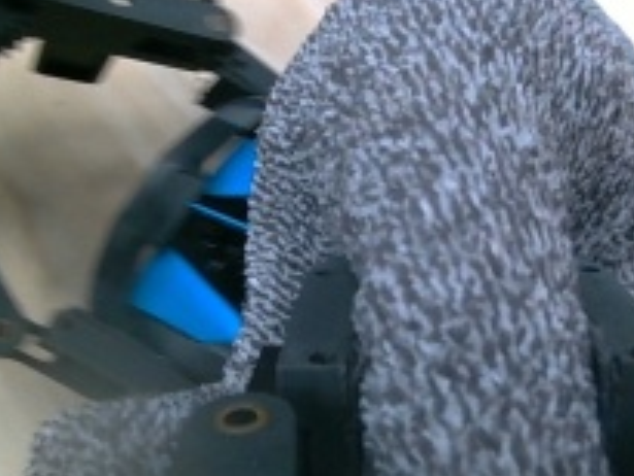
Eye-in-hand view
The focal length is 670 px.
### The surface at <487, 372> closer than 2 inches to the lens? Return a boolean.
false

### camera to the grey cloth seen at <480, 208> longer than camera to the surface at <143, 115>? Return a boolean.
false

### Give me the depth of the surface at <341, 381>.
2.7 inches

### Okay, the surface at <422, 409> versus the surface at <530, 88>: which one's closer to the camera?
the surface at <422, 409>

### distance camera the surface at <85, 137>
8.8 inches

### what is distance of the surface at <270, 78> to the camera
6.8 inches

### how far is the grey cloth seen at <480, 208> from the surface at <85, 137> in real life
6.8 inches

